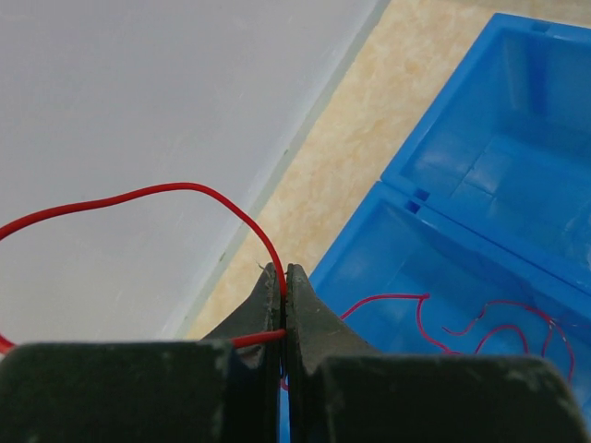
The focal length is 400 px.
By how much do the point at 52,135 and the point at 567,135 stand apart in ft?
1.47

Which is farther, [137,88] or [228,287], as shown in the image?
[228,287]

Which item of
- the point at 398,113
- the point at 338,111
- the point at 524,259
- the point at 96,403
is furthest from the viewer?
the point at 338,111

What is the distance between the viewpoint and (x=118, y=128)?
377mm

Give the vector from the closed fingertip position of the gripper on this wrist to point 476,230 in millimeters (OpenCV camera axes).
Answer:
(120, -14, 110)

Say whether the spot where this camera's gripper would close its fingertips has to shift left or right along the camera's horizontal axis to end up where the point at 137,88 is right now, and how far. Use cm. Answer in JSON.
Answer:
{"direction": "left", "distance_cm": 14.6}

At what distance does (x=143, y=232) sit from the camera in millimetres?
452

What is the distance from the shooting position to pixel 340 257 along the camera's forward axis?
0.31 meters

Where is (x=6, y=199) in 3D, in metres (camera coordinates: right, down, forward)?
(-0.251, -0.019, 0.336)

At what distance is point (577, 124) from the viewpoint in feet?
1.11

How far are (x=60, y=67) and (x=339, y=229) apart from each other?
11.91 inches

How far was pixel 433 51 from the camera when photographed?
0.45m

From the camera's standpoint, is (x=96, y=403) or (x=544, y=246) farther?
(x=544, y=246)

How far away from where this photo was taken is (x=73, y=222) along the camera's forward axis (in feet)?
1.27

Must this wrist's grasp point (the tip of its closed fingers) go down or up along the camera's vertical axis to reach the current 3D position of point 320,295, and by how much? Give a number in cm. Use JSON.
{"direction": "down", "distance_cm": 3.9}

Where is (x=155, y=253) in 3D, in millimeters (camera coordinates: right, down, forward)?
(-169, 38, 477)

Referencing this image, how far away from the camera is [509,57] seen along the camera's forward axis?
315 mm

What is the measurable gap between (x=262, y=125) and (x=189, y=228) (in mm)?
158

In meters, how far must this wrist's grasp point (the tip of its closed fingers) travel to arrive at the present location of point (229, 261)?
0.39

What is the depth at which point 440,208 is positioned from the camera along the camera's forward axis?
27.7cm

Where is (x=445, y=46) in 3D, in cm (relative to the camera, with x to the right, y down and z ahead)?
(16.6, -19.4, 44.3)

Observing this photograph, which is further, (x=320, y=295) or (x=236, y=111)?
(x=236, y=111)

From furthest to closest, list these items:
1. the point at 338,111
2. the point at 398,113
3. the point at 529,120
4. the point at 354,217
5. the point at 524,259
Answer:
the point at 338,111 → the point at 398,113 → the point at 529,120 → the point at 354,217 → the point at 524,259

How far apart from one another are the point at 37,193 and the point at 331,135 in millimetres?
319

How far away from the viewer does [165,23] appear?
0.36 metres

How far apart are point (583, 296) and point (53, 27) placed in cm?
40.8

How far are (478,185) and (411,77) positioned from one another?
0.520 ft
